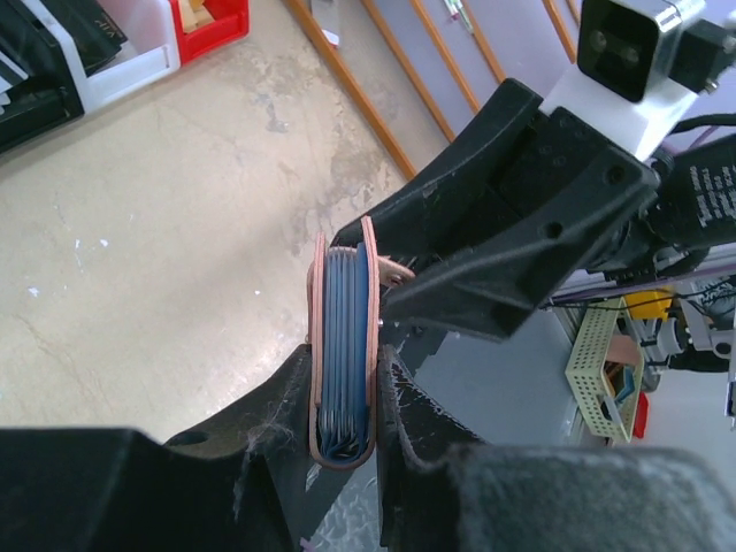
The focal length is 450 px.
The distance from the camera to the point at (x=110, y=83) comes out to 41.4 cm.
In camera coordinates, the point at (x=208, y=292) has a depth of 48.2 cm.
Between the point at (x=99, y=74) and the point at (x=331, y=136), the object deeper in the scene is the point at (x=331, y=136).
Measured from the camera, the closer of the point at (x=301, y=221) and the point at (x=470, y=314) is the point at (x=470, y=314).
Looking through the camera, the point at (x=177, y=96) is about 50.3 cm away.
The 3D distance between the point at (x=470, y=314) and the point at (x=301, y=221) comes to 41.1 cm.
